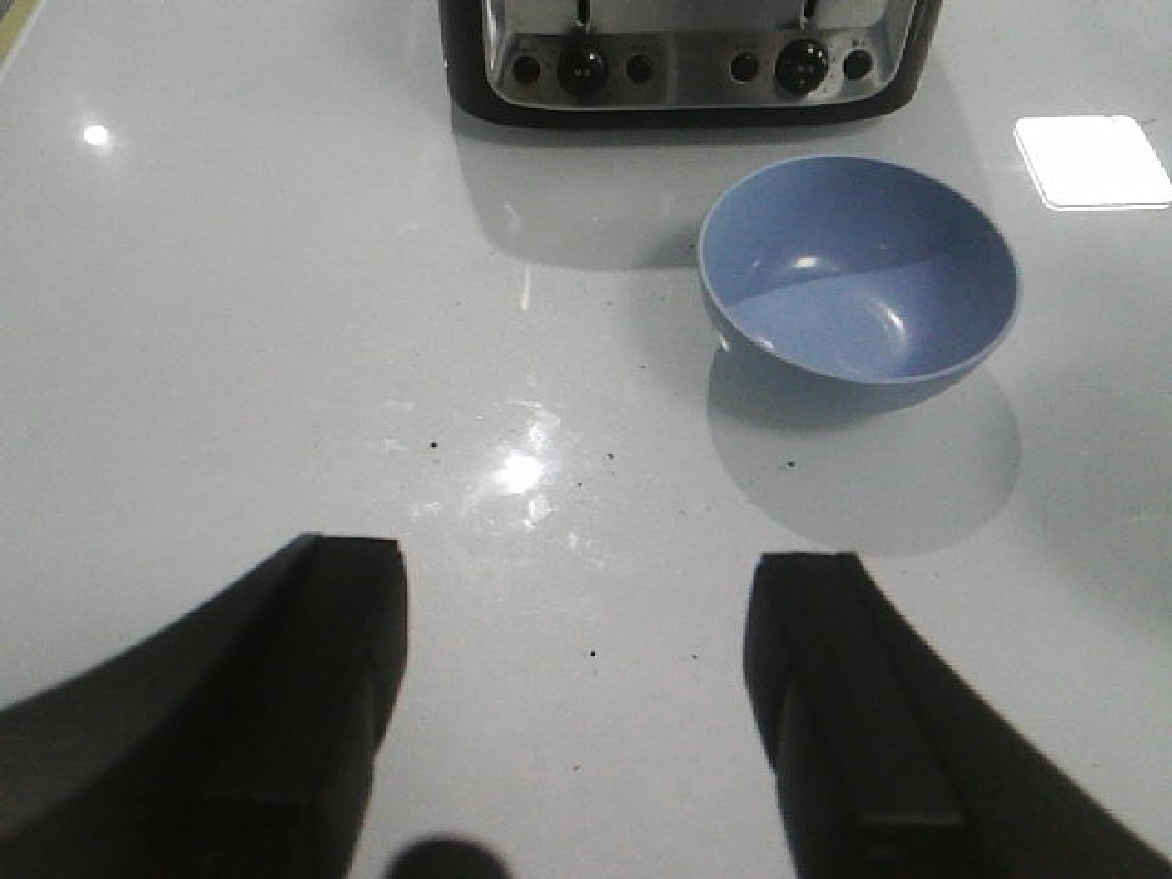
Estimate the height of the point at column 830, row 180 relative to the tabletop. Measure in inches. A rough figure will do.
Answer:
2
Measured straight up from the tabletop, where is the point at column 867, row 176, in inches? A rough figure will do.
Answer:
2
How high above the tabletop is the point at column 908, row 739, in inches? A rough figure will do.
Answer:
10
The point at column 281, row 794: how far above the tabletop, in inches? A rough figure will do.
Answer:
10
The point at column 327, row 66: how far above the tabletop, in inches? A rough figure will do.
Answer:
0
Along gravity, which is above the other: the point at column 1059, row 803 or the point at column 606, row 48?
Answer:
point at column 1059, row 803
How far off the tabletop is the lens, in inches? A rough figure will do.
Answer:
13
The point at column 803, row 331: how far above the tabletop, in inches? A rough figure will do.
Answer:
0
